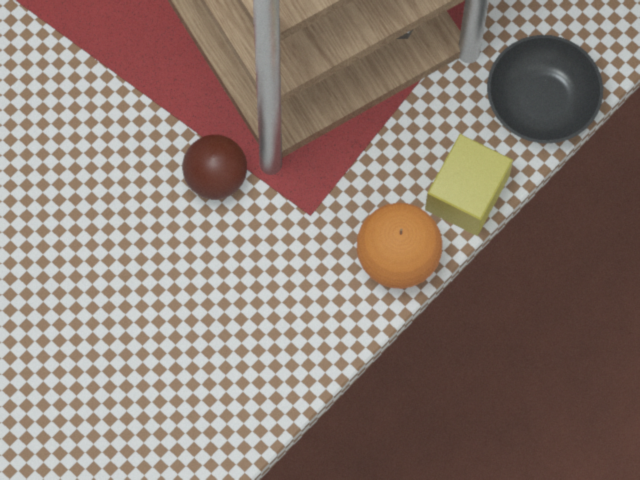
- distance from the ball at pixel (x=214, y=167) to the spot at (x=50, y=335)? [metres]
- approximately 0.20 m
- Compute the depth of the block at pixel (x=468, y=184) in camera coordinates. [metres]
- approximately 2.32 m
- The bowl at pixel (x=545, y=89) — depth? [metres]
- approximately 2.39 m
- Depth-wise, the spot at (x=502, y=247) or the spot at (x=500, y=93): which comes first?
- the spot at (x=500, y=93)
- Any idea how far the block at pixel (x=468, y=184) is from the bowl at pixel (x=545, y=89)? [metres]
- approximately 0.13 m
- Along the viewing direction, how far away is the spot at (x=50, y=335)? [metres]
- approximately 2.33 m
- i need the depth for the ball at pixel (x=214, y=167)
[metres]
- approximately 2.31 m
- For this image, determine the depth of the spot at (x=346, y=333). [metres]
- approximately 2.33 m
